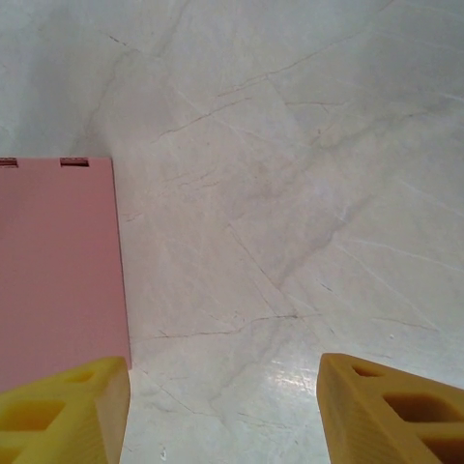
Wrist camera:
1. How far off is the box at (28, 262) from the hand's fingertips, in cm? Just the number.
16.2
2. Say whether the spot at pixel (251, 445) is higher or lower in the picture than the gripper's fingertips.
lower
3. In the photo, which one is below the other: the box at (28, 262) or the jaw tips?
the jaw tips
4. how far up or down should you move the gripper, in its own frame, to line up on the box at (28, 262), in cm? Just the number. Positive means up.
-3.6
